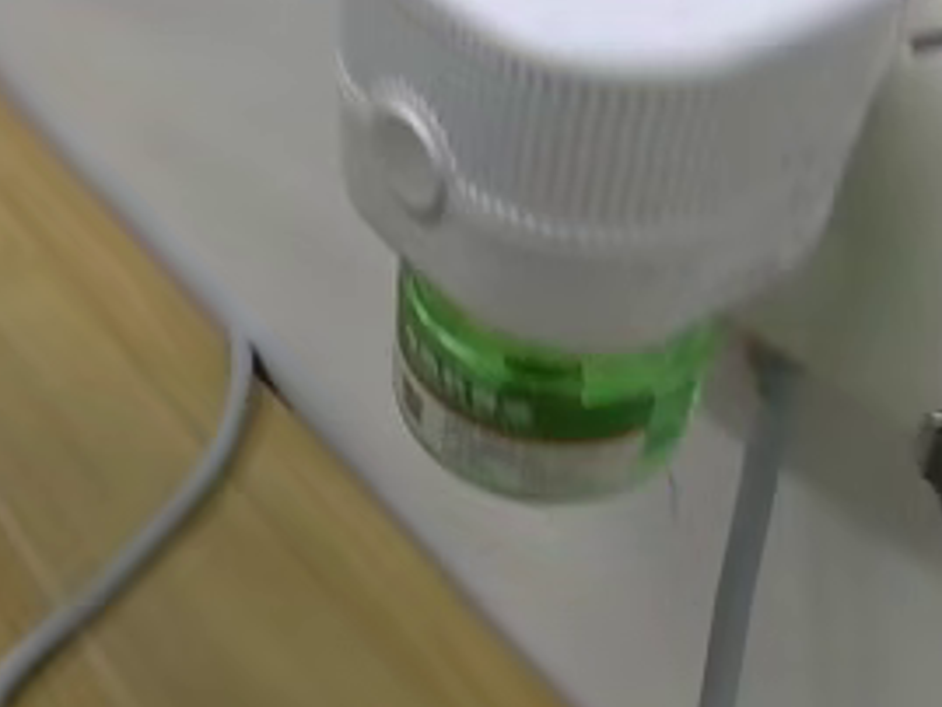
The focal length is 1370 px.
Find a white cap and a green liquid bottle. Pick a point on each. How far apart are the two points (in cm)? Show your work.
White cap: at (621, 1), depth ≈ 13.6 cm
Green liquid bottle: at (534, 421), depth ≈ 17.4 cm
Gap in the image plane ≈ 4.5 cm
Depth gap = 17.4 − 13.6 = 3.8 cm
Distance = √(gap in the image plane² + depth gap²) = √(4.5² + 3.8²) = 5.9 cm
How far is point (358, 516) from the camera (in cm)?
41.3
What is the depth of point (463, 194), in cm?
14.7
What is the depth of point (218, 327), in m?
0.483
